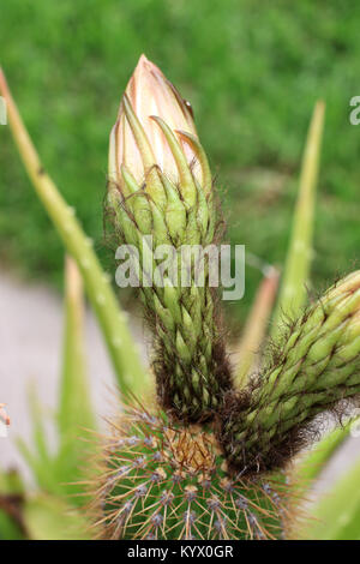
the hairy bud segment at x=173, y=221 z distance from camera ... 0.38 m
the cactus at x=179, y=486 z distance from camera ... 0.42 m
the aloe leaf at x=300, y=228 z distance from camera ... 0.63 m
